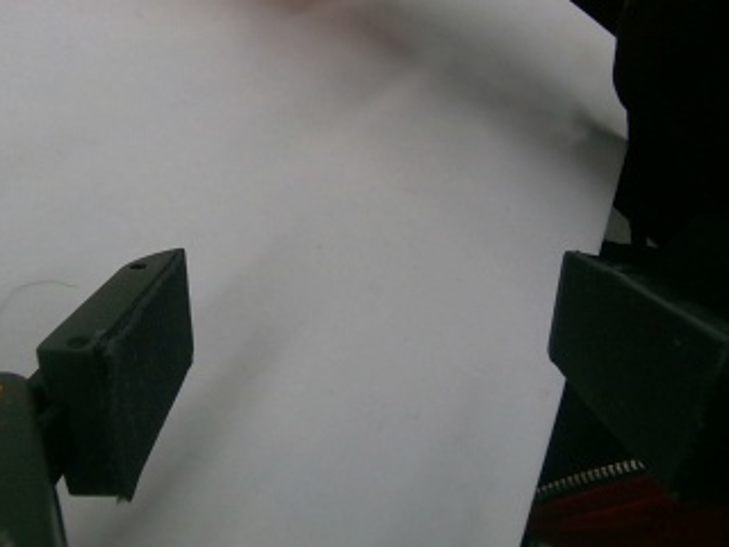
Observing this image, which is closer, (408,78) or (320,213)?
(320,213)

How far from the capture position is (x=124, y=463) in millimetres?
67

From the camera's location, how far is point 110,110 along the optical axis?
0.180 m

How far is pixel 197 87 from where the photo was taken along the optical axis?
208 millimetres

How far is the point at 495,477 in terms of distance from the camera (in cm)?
17.9

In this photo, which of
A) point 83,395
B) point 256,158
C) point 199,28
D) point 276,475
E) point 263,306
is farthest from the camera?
point 199,28

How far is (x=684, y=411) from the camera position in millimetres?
73

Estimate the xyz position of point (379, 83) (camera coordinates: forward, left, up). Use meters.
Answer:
(0.274, -0.008, 0.105)

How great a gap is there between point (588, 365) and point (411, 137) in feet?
0.625

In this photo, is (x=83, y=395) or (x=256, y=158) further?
(x=256, y=158)

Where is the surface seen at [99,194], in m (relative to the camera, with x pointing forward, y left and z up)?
(0.161, 0.090, 0.027)

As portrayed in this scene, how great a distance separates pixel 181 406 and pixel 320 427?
4.4cm

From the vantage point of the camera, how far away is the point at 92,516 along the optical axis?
0.116 m

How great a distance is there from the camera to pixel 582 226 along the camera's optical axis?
11.50 inches

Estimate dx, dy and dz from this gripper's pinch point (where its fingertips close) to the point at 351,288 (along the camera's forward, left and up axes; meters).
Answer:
(0.080, 0.005, -0.004)

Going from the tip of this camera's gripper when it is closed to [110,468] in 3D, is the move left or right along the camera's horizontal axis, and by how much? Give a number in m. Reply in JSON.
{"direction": "left", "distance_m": 0.035}

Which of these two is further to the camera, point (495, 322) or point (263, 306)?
point (495, 322)

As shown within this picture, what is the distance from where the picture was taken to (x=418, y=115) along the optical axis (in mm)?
275

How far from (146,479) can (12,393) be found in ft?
0.248

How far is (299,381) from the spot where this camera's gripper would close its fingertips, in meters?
0.064

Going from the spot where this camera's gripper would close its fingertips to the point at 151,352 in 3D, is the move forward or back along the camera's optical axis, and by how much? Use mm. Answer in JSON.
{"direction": "back", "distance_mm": 34}

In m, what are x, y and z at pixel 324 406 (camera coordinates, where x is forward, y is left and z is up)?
(0.162, 0.013, -0.044)

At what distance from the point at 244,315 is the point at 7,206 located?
8.1 centimetres

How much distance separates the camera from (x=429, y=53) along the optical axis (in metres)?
0.316

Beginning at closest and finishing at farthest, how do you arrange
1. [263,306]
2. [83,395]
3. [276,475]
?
[83,395] < [276,475] < [263,306]

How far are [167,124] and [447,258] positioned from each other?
0.132m

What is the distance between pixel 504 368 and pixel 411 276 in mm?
53
